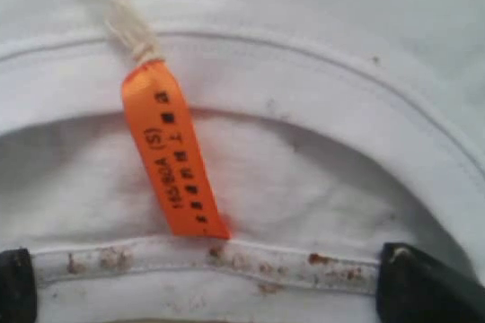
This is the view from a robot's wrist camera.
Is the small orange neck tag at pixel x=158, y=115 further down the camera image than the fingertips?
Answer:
No.
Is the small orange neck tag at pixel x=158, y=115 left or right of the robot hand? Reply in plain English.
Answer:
Horizontally, the small orange neck tag at pixel x=158, y=115 is offset from the gripper to the left.
